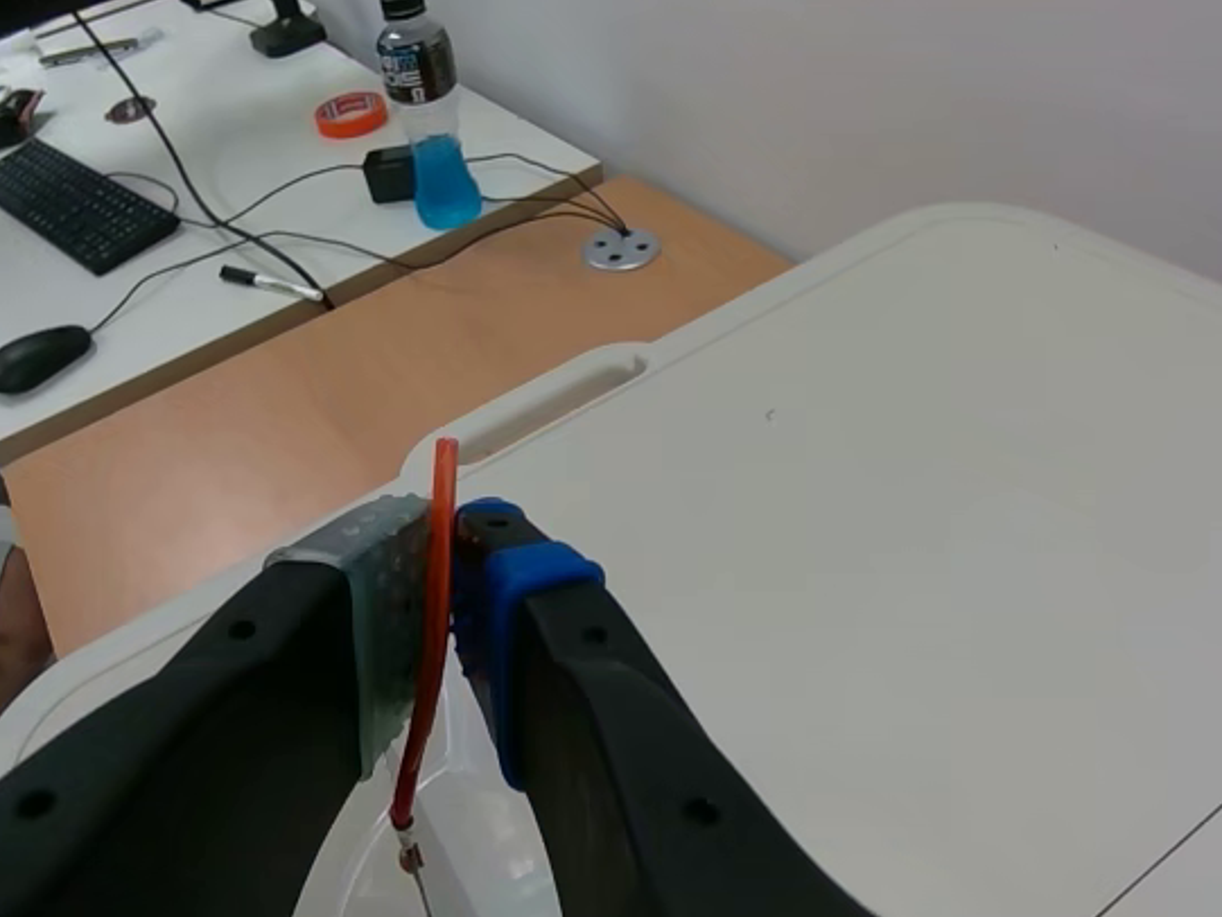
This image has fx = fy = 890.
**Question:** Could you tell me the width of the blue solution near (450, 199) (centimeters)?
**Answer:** 6.1

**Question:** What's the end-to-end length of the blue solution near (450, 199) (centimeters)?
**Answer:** 9.0

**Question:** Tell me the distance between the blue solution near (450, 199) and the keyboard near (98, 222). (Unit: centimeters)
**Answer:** 43.0

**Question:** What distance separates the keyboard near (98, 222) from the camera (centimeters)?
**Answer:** 101.6

